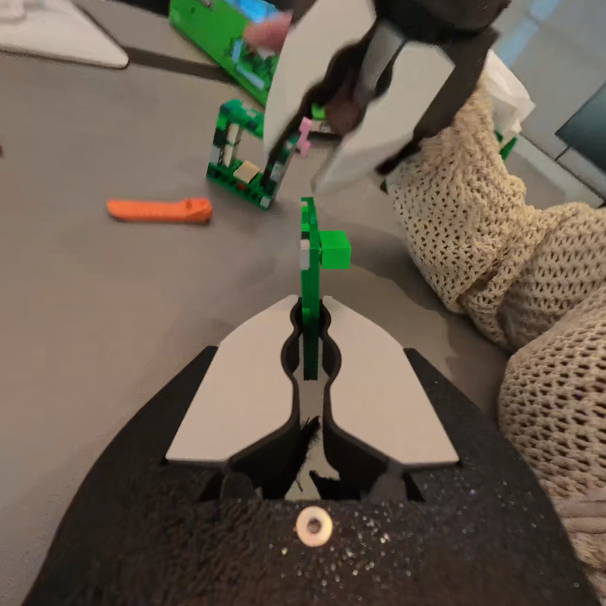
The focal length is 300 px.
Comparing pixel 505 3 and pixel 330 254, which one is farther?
pixel 505 3

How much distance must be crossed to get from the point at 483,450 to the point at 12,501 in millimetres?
161

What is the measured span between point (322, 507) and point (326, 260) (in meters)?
0.07

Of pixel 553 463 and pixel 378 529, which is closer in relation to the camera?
pixel 378 529

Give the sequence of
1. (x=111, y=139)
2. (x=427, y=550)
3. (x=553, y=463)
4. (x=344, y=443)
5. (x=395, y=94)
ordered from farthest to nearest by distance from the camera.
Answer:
(x=111, y=139)
(x=553, y=463)
(x=395, y=94)
(x=344, y=443)
(x=427, y=550)

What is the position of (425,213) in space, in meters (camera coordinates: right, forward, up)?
(0.119, 0.290, 0.086)

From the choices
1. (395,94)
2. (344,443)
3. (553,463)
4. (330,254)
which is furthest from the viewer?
(553,463)

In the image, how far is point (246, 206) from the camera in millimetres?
295

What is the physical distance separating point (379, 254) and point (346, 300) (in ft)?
0.36

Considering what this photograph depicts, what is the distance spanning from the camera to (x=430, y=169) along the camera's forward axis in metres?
0.27

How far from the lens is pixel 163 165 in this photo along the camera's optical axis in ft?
0.91

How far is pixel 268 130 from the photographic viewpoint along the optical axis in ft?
0.47

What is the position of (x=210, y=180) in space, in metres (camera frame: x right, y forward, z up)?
(-0.088, 0.295, 0.116)

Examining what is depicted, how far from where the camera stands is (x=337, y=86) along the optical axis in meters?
0.17

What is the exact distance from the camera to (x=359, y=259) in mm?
325

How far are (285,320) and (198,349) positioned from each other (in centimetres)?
9.4

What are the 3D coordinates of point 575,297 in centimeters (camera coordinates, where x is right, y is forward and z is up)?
(24.1, 25.6, 0.4)

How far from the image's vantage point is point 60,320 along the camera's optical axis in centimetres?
15.8

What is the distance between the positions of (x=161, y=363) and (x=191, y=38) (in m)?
0.58

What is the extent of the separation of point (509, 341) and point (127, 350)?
14.34 inches

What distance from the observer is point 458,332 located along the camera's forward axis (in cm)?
32.1

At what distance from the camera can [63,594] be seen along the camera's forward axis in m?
0.04

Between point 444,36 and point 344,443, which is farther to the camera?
point 444,36
